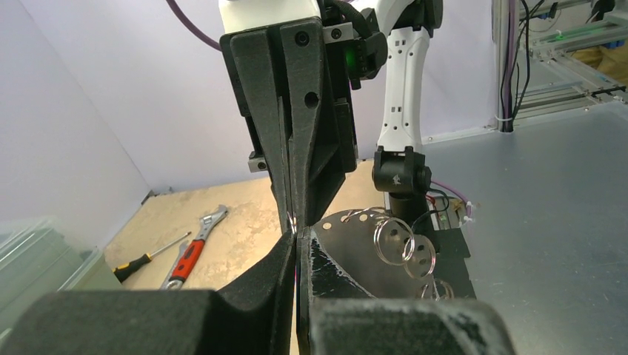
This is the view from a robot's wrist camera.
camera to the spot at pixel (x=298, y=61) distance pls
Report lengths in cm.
17.5
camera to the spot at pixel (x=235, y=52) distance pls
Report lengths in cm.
17.8
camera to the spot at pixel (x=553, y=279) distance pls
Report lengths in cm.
42.5
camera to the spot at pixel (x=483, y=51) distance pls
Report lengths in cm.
68.4
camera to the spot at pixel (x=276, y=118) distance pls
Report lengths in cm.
17.7
